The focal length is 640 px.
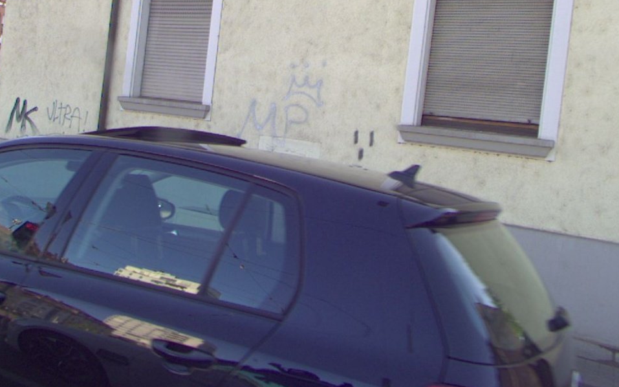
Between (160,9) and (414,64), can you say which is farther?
(160,9)

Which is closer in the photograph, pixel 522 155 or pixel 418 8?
pixel 522 155

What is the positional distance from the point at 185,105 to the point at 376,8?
105 inches

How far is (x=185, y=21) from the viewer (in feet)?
27.4

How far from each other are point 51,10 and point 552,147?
726 centimetres

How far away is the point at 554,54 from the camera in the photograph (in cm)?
627

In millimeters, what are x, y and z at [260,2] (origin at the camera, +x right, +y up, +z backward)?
(-606, 2243, -7647)

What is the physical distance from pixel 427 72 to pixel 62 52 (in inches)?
216

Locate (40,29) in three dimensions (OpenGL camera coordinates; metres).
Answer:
(-4.17, 2.43, -9.38)

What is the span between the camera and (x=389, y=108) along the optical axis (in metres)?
7.01

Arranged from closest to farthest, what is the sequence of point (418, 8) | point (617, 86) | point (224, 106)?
point (617, 86) → point (418, 8) → point (224, 106)

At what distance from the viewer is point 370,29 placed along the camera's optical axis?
23.1ft

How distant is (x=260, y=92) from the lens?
768 centimetres

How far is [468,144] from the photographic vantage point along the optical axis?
6561 mm

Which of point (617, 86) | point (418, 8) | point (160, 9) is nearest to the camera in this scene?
point (617, 86)

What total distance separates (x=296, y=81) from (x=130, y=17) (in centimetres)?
281

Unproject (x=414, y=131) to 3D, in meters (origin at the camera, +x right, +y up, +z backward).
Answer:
(1.08, 0.62, -6.76)

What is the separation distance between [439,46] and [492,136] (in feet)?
3.81

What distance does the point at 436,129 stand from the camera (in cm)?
667

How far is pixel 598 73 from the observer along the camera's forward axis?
6.13 m

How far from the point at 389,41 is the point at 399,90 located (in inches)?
21.4

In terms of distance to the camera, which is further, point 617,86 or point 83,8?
point 83,8

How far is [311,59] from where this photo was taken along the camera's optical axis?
7390 millimetres
